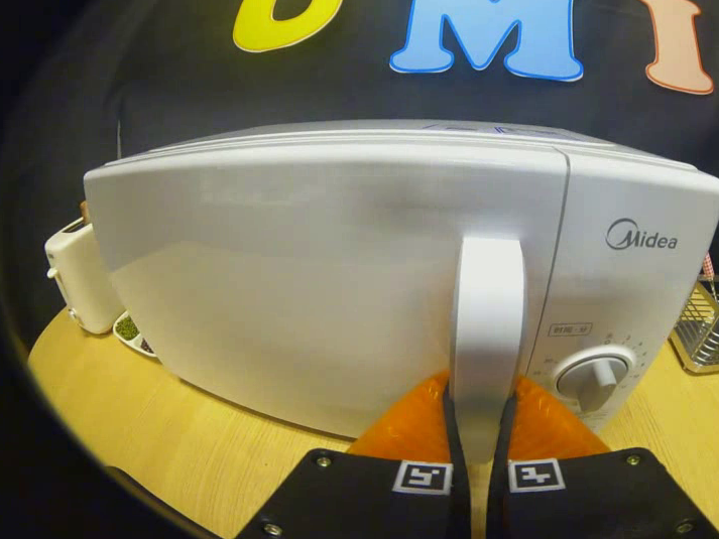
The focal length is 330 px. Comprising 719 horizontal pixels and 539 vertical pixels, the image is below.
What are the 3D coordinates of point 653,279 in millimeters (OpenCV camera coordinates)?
(107, 7, 87)

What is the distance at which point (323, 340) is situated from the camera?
0.155m

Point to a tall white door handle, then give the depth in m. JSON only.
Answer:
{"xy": [488, 313], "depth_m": 0.092}

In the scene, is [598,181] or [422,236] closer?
[598,181]

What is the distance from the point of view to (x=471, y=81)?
1.477ft

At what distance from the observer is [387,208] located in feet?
0.355

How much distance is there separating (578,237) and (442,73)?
0.527 metres

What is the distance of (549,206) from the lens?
0.293 ft

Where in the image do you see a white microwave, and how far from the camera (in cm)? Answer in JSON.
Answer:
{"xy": [310, 274], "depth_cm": 13.5}

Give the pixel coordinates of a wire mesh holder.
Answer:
(718, 323)

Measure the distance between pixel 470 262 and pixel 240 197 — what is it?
95 millimetres

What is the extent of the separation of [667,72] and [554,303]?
628 mm

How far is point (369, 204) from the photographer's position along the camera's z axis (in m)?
0.110

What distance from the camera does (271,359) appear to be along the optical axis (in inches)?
7.14

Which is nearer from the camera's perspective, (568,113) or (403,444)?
(403,444)

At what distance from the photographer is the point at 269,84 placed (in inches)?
22.14

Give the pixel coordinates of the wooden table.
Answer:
[157,444]

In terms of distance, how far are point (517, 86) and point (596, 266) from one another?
0.512 m

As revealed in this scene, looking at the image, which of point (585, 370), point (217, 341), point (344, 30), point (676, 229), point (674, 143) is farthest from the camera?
point (344, 30)

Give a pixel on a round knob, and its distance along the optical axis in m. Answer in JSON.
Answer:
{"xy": [593, 377], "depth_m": 0.110}

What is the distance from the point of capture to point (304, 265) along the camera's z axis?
0.438 feet

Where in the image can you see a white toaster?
(80, 274)

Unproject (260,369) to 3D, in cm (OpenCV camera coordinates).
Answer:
(-6.6, 7.0, 19.4)
